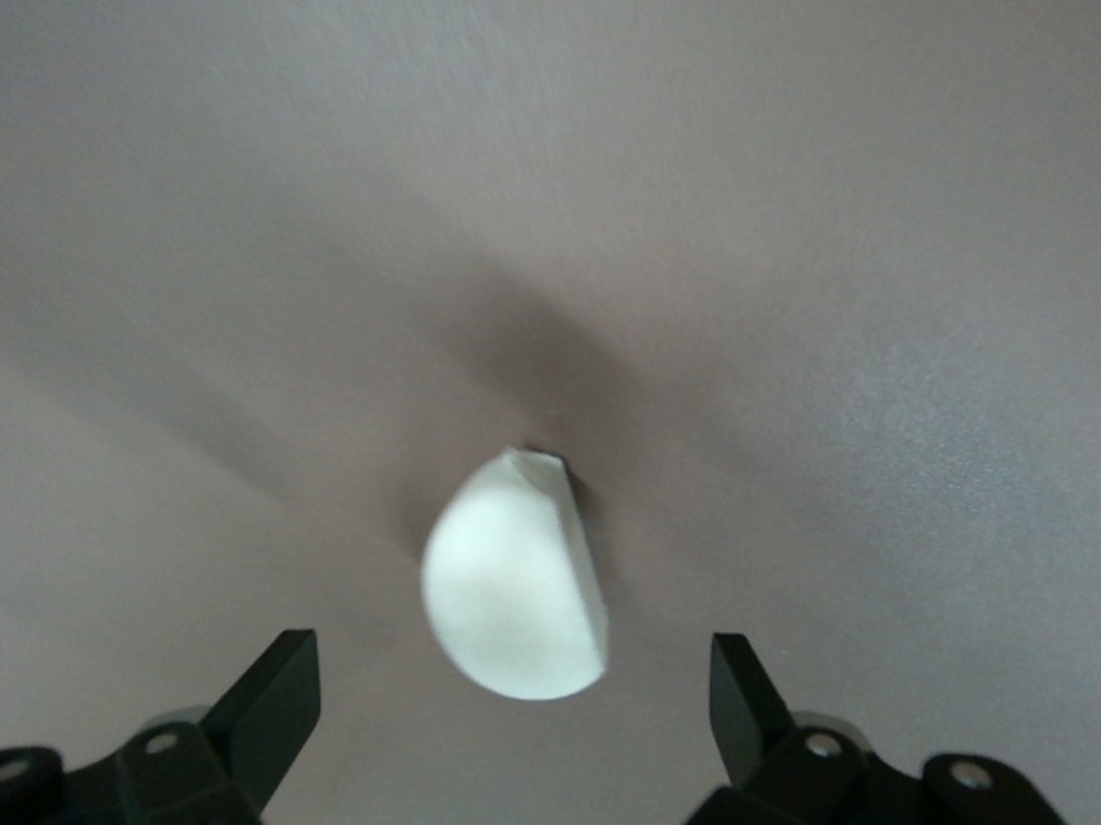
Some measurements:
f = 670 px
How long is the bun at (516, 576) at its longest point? approx. 6.3 cm
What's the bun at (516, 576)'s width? approx. 4.4 cm
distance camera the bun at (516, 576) approx. 16.6 cm
